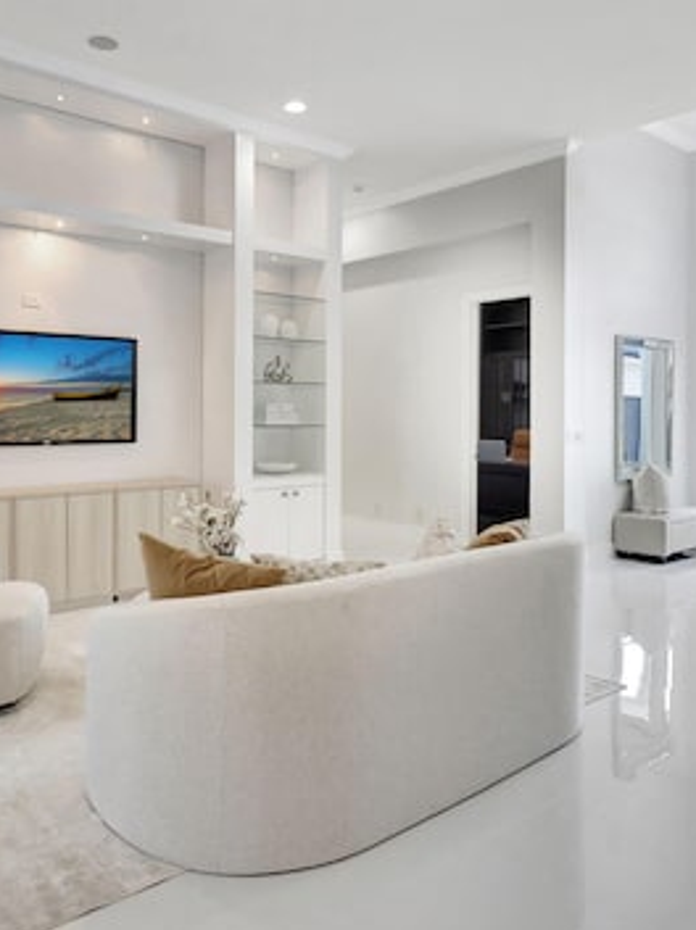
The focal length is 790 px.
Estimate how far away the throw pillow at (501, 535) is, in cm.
309.6
